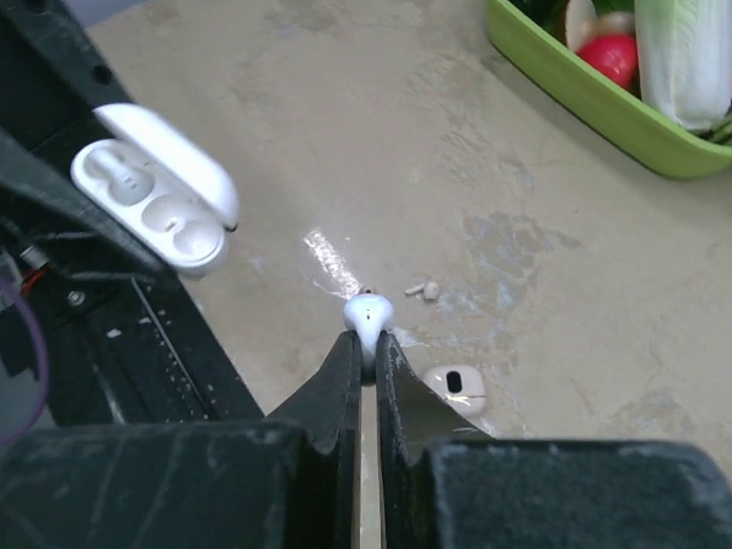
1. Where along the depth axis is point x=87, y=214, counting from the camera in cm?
approx. 17.9 cm
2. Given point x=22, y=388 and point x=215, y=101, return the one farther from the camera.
point x=215, y=101
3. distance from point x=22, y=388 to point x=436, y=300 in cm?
approx. 37.8 cm
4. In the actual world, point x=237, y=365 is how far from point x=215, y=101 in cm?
approx. 30.7 cm
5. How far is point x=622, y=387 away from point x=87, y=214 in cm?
approx. 42.2 cm
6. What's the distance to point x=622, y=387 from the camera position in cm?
approx. 41.5 cm
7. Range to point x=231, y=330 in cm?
approx. 44.7 cm
